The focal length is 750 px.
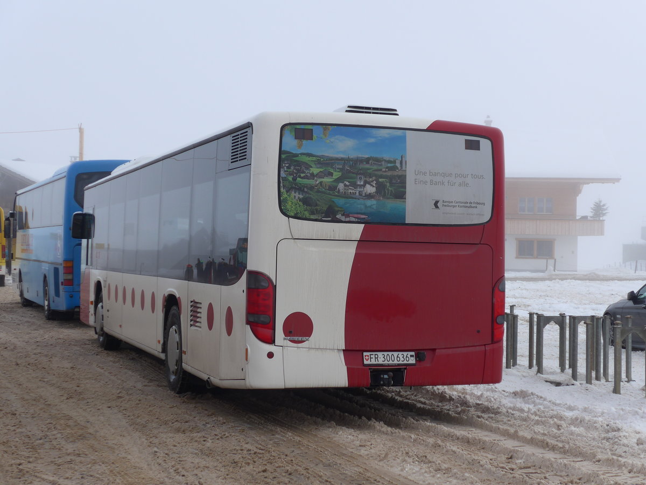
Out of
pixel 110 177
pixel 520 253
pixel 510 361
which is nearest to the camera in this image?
pixel 510 361

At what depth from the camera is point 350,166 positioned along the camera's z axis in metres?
6.82

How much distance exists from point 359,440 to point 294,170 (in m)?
2.42

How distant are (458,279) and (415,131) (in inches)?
58.2

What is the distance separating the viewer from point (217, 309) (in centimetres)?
734

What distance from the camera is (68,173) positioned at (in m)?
16.7

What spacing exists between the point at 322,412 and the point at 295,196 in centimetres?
237

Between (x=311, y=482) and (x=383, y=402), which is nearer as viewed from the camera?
(x=311, y=482)

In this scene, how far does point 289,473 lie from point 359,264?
212cm

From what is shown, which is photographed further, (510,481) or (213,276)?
(213,276)

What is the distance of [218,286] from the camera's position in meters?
7.30

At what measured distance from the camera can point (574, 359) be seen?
360 inches

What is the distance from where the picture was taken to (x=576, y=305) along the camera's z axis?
20.0m

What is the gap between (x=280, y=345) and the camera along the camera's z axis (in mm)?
6609

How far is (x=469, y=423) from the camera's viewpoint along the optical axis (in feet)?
23.1

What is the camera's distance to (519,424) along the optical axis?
699cm

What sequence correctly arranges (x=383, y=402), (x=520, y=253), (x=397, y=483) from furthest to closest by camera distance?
(x=520, y=253)
(x=383, y=402)
(x=397, y=483)

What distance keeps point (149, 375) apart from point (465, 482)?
613 cm

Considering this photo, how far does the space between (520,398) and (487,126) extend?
3019 millimetres

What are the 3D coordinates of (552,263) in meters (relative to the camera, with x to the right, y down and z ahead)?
(14.65, 1.36, 47.69)

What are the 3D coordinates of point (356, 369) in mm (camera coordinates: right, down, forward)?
(306, 1154, 6789)

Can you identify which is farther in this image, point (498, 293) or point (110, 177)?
point (110, 177)

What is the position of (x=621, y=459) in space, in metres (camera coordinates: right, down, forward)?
(2.28, 1.66, 5.70)
